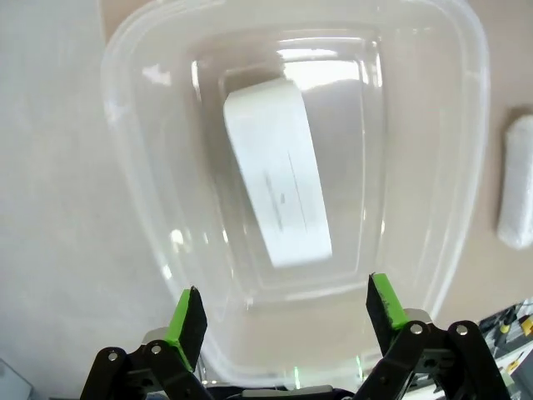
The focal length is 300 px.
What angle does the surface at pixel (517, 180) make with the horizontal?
Around 85°.

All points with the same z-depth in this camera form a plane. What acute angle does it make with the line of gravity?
Around 60°.

